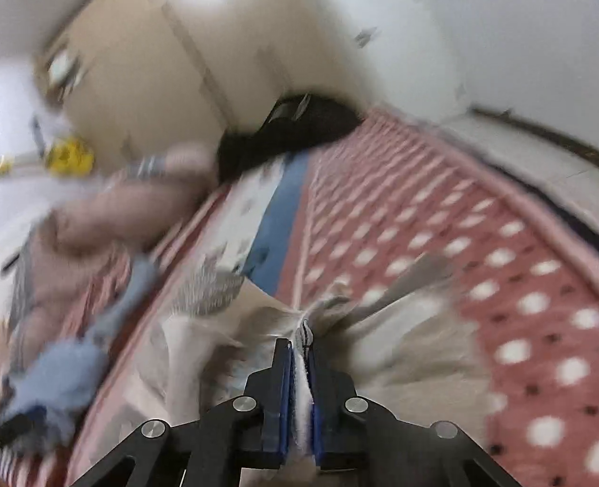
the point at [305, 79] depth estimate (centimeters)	175
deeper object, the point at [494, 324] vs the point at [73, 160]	point at [73, 160]
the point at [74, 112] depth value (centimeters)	177
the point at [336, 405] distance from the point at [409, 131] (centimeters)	69
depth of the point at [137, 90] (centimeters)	174
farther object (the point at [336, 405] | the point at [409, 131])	point at [409, 131]
